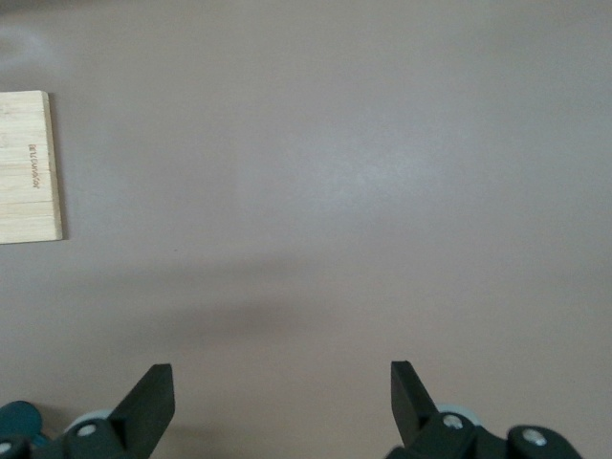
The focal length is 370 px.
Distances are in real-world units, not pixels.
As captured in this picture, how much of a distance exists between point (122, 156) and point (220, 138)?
16.3cm

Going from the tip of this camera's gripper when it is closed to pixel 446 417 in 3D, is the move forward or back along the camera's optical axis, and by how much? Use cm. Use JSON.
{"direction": "back", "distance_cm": 6.0}

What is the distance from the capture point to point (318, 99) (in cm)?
59.8

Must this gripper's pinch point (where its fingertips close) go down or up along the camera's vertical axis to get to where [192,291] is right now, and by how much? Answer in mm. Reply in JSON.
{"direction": "down", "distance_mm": 40}

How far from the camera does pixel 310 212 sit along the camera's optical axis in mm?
608

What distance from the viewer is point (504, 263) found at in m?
0.61

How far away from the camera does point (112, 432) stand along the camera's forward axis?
0.10 m

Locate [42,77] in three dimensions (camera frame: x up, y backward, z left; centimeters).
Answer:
(24.8, -59.4, 43.1)

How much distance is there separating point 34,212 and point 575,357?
0.93 m

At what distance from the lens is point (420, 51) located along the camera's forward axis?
1.946ft

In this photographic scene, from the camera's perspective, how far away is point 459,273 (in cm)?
61.4

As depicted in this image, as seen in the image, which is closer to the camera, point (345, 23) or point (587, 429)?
point (345, 23)

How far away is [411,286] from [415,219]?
0.366ft

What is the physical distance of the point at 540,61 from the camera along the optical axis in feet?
1.95

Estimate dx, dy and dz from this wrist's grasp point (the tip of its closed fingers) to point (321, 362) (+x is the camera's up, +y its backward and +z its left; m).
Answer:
(-0.162, -0.458, -0.034)

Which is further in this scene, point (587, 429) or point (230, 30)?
point (587, 429)

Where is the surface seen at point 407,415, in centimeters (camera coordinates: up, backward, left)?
(-6.3, -12.6, -3.4)

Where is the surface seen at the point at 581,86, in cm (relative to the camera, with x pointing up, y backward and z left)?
(23.5, -59.6, -44.5)

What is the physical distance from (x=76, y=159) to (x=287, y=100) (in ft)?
1.17

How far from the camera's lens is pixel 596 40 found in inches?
23.29

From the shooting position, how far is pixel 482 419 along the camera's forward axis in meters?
0.63

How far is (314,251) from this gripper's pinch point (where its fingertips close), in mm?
449

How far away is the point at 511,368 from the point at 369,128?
0.47 m

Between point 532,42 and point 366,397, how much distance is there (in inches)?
25.35
